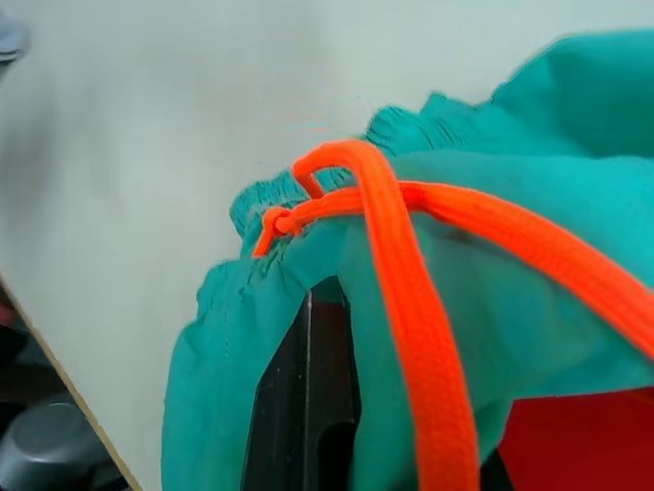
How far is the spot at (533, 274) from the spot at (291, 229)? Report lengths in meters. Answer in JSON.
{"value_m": 0.07}

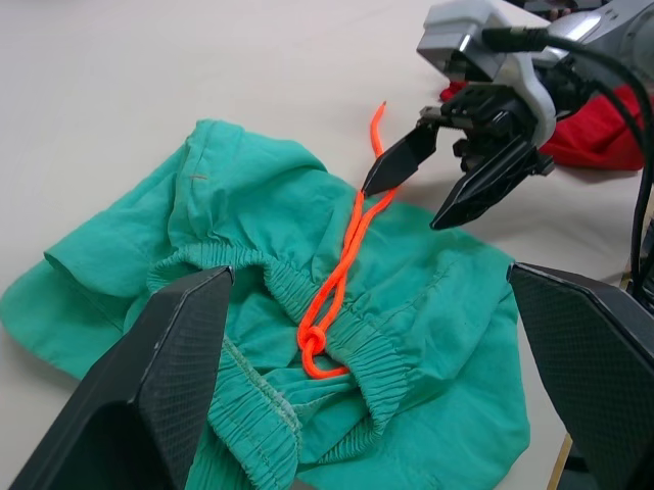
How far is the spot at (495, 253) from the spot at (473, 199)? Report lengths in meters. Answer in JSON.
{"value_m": 0.05}

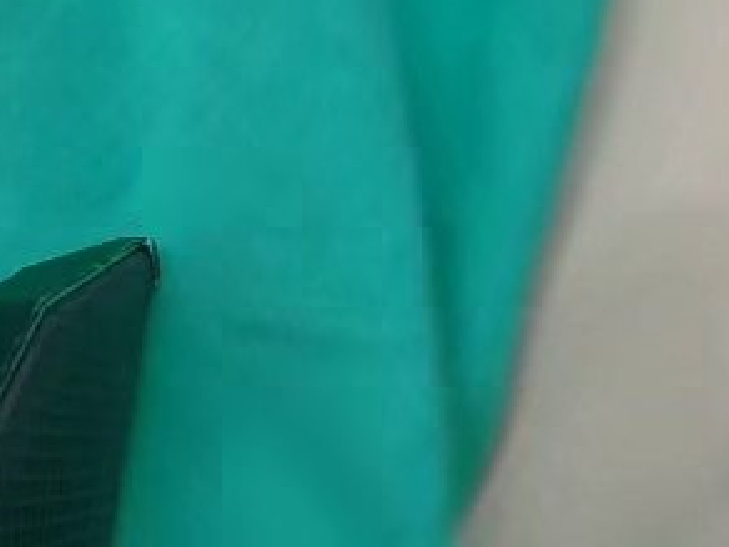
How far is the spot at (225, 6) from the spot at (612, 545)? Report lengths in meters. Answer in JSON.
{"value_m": 0.07}

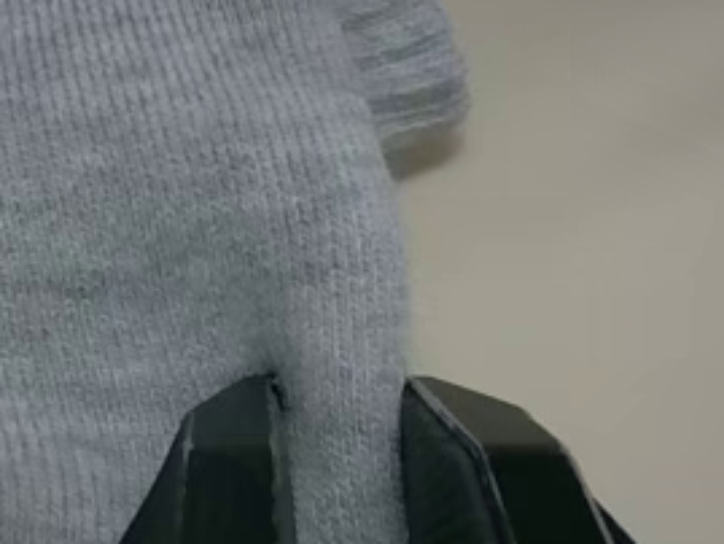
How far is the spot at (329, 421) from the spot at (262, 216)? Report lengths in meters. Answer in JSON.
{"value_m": 0.02}

